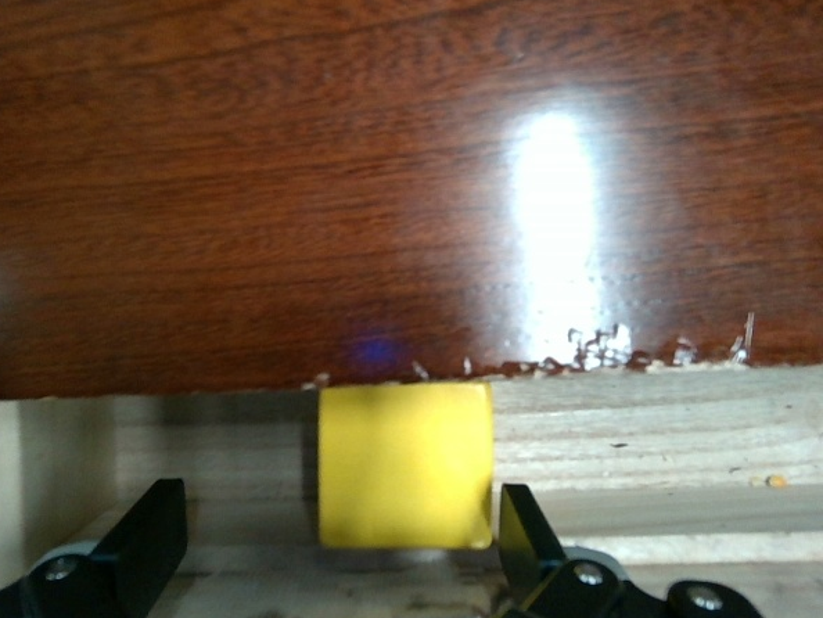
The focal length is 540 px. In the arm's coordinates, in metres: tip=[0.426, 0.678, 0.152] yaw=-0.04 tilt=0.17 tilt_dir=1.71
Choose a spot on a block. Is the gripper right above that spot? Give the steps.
Block: at (405, 466)
Going straight down, the gripper lands at: (347, 496)
Offset right in the image ≈ 0.018 m
Offset up in the image ≈ 0.011 m
Image right, in the arm's axes = (cos(yaw), sin(yaw)) = (cos(-0.04), sin(-0.04)) = (0.999, -0.040)
Image up, in the arm's axes = (-sin(yaw), cos(yaw)) = (0.040, 0.999)
Move = offset right × image right + offset up × image up = 0.018 × (0.999, -0.040) + 0.011 × (0.040, 0.999) = (0.018, 0.010) m
Goal = tip + move = (0.426, 0.678) + (0.018, 0.010) = (0.444, 0.688) m
Distance to move = √(0.018² + 0.010²) = 0.021 m
Lined up (within 0.02 m)? 0.021 ≥ 0.02, so no
